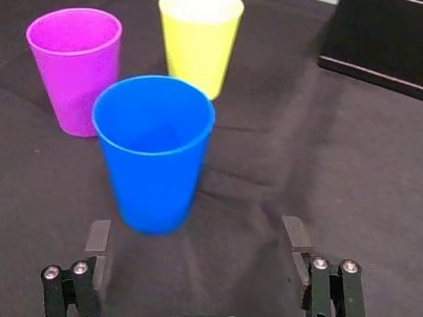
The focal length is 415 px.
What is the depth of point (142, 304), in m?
0.221
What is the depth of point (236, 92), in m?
0.367
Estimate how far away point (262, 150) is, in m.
0.312
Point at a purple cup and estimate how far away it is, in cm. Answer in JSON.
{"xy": [73, 65], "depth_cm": 26.5}
